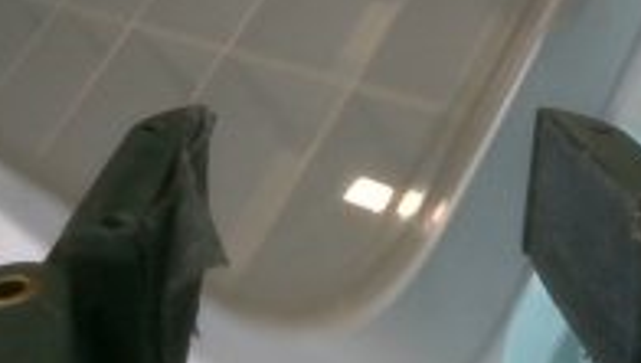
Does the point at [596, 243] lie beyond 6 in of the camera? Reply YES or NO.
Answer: NO
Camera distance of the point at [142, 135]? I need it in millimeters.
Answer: 94 mm
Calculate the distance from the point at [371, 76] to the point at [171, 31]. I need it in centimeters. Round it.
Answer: 10 cm
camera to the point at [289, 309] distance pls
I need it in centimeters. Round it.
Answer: 18 cm
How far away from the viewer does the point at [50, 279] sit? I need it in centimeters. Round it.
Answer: 7 cm
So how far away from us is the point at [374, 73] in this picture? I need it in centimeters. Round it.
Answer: 23 cm
